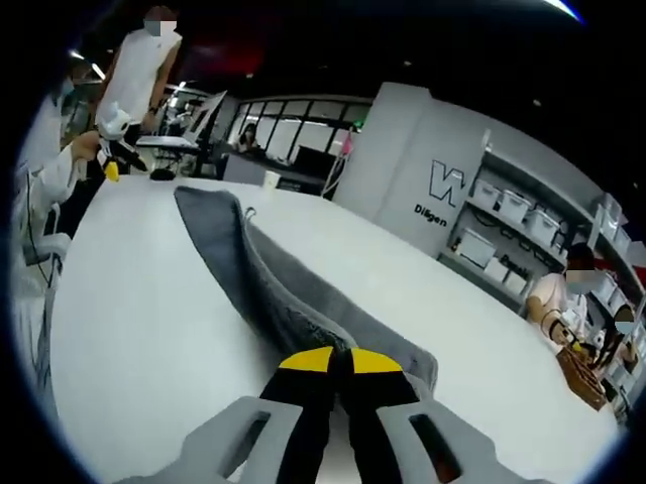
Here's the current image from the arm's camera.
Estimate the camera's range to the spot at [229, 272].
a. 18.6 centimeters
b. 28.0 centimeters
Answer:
b. 28.0 centimeters
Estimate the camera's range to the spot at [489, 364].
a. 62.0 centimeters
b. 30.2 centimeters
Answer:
b. 30.2 centimeters
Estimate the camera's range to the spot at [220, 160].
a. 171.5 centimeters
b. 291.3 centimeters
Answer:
b. 291.3 centimeters
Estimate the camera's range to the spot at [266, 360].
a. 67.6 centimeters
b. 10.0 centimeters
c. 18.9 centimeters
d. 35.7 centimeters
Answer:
c. 18.9 centimeters
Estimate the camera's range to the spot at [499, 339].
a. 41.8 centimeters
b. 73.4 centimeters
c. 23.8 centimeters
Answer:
a. 41.8 centimeters
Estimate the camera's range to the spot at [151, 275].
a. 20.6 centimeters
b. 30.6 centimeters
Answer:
a. 20.6 centimeters
